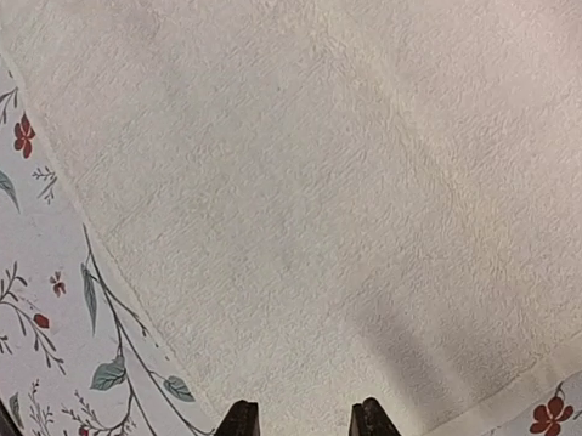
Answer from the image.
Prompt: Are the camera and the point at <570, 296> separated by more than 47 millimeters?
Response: yes

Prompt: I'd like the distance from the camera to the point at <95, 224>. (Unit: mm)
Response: about 155 millimeters

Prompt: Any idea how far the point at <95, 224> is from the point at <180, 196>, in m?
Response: about 0.042 meters

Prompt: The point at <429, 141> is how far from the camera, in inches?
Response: about 4.9 inches

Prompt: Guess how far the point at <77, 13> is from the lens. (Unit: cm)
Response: about 14.8 centimeters

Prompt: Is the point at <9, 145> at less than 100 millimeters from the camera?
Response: no

